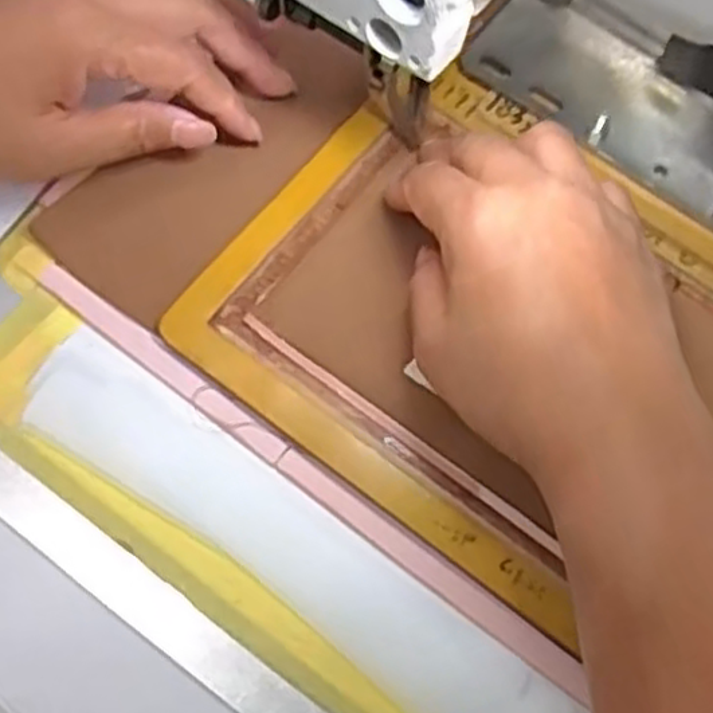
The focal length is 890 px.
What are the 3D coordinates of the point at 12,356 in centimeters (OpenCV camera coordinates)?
(-13.1, 0.1, 34.0)

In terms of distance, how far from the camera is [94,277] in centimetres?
35.4

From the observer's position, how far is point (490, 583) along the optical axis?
0.303 meters

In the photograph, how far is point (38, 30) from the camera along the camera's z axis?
1.027 ft

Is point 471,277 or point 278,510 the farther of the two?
point 278,510

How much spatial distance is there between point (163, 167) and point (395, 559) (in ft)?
0.614

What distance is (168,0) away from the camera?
0.343m

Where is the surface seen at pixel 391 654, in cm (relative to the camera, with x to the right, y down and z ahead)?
(1.2, 10.4, 29.8)

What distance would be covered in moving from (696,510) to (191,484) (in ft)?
0.578

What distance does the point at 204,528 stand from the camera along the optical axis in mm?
317

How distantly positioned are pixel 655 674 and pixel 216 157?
0.862ft

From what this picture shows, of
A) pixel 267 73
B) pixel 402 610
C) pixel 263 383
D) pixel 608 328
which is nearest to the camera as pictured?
pixel 608 328

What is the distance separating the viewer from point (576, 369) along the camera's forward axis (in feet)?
0.852

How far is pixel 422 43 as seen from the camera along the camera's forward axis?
283mm

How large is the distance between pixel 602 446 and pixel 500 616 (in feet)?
0.284

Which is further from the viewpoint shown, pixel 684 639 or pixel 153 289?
pixel 153 289

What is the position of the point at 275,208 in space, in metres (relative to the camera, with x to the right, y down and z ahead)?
(-0.032, -0.057, 0.363)

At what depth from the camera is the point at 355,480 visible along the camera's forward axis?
0.321 metres

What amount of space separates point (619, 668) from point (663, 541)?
0.036 metres

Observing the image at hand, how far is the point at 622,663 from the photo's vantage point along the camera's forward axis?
22.9cm

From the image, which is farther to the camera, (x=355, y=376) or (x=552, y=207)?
(x=355, y=376)

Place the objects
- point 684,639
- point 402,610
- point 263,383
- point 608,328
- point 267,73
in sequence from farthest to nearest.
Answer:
point 267,73 > point 263,383 > point 402,610 > point 608,328 > point 684,639

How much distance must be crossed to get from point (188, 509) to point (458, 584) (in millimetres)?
101
